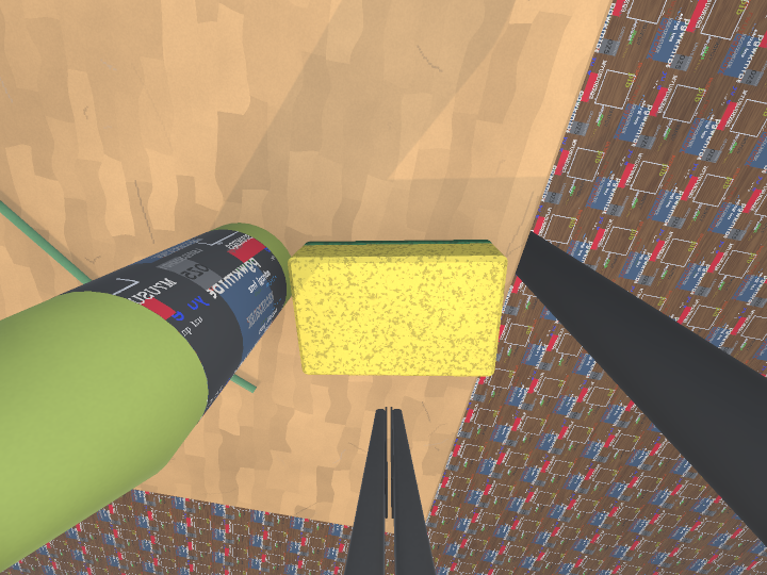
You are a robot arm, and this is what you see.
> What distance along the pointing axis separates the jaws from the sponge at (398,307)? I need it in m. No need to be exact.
Around 0.05 m.
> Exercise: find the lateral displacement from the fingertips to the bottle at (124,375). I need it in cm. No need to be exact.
Left 6 cm.
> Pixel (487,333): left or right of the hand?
Right.
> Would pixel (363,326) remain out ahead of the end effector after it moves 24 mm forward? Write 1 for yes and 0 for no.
1
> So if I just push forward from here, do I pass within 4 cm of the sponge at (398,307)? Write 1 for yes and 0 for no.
1
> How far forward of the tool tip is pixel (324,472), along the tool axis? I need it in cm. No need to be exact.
Around 7 cm.
